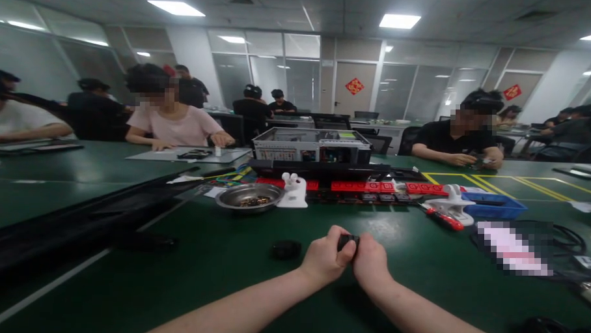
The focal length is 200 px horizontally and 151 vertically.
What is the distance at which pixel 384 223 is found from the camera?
45.5 cm

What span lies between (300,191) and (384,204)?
0.250 meters

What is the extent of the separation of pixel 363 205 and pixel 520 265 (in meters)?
0.367

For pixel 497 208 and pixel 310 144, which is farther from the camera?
pixel 310 144

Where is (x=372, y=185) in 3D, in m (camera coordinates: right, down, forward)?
(0.235, 0.077, 0.589)

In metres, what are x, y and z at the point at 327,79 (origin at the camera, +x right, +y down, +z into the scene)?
(0.876, -2.914, 5.633)

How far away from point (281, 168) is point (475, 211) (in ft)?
1.951

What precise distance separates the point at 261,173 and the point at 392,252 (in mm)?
458

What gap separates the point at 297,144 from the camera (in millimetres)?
728

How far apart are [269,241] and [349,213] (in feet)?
0.733

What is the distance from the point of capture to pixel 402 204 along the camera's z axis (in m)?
0.540

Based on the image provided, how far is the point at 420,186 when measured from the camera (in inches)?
22.07

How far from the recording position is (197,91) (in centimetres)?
615.4

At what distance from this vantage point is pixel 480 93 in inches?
40.55

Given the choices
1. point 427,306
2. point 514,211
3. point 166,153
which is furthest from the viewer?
point 166,153

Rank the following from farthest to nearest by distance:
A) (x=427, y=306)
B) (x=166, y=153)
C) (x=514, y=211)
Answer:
(x=166, y=153) → (x=514, y=211) → (x=427, y=306)

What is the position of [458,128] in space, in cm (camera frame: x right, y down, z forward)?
(97.5, -31.2, 110.7)

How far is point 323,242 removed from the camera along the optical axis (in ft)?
0.939

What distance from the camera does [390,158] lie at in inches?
47.31

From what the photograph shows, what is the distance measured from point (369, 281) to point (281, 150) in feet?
2.000

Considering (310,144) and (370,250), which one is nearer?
(370,250)

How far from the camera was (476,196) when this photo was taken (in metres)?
0.499
